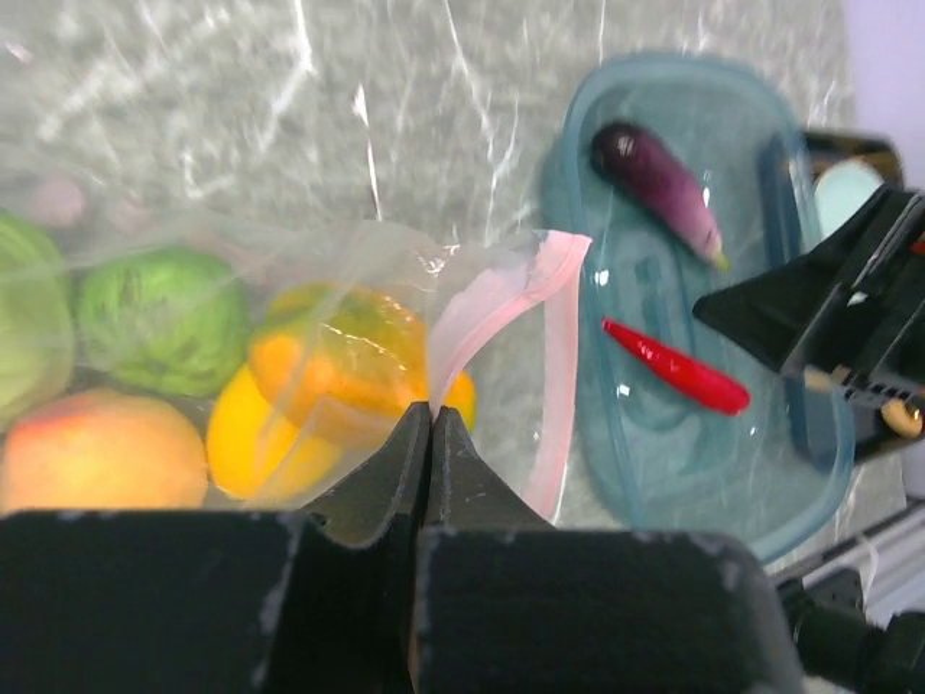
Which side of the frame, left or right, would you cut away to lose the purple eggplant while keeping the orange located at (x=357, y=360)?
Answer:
Right.
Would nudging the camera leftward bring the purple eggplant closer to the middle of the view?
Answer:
No.
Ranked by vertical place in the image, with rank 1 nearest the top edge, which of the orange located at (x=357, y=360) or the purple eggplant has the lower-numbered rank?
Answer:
The purple eggplant.
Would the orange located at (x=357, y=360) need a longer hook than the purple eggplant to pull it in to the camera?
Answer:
No.
